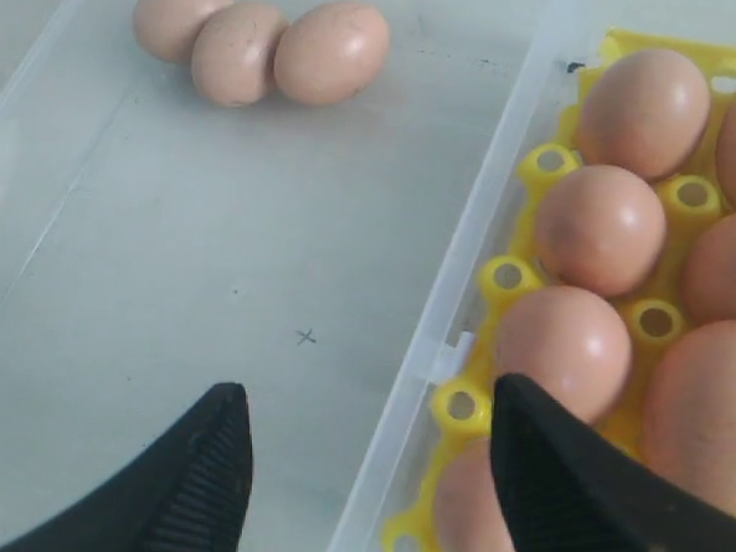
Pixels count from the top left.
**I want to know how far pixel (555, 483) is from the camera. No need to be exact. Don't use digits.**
eighty-seven millimetres

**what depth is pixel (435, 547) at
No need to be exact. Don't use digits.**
one hundred eighty-eight millimetres

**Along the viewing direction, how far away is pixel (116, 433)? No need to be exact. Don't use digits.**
two hundred eighty-six millimetres

